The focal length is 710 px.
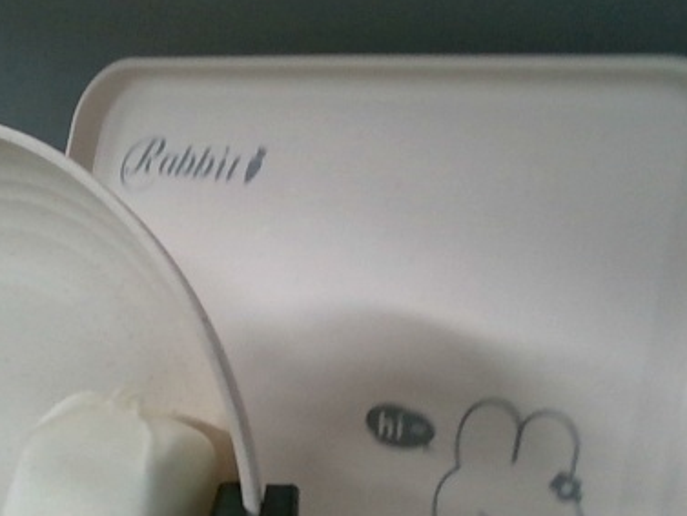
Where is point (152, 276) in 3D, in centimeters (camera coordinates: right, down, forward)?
(-4.6, 0.4, 16.7)

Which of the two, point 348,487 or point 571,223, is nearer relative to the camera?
point 571,223

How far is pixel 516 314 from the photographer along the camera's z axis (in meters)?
0.258

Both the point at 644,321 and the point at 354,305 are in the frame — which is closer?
the point at 644,321

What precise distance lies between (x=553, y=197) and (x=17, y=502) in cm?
20.0

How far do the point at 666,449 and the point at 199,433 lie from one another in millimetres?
154

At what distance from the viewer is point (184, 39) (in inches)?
13.72

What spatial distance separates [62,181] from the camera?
0.168m

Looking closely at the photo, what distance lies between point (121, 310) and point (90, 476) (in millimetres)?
42

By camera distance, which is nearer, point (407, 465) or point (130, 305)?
point (130, 305)

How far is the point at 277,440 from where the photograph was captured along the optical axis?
292 millimetres

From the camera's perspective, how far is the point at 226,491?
15.3cm

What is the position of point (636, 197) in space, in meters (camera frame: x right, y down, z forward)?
(0.099, -0.020, 0.247)

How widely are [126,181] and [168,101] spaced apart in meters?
0.045

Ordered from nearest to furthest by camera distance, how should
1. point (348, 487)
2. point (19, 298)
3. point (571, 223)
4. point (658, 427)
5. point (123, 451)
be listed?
point (123, 451) < point (19, 298) < point (658, 427) < point (571, 223) < point (348, 487)

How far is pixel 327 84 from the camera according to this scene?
305mm

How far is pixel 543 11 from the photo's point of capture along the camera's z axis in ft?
0.899

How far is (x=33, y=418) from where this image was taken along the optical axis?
7.91 inches

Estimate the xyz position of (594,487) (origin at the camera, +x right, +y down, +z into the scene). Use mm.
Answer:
(84, 77, 239)

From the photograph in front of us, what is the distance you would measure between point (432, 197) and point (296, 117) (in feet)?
0.242

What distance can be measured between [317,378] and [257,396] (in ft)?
0.098

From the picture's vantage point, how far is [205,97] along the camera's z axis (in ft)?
1.091

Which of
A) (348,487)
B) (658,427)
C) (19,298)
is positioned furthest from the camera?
(348,487)
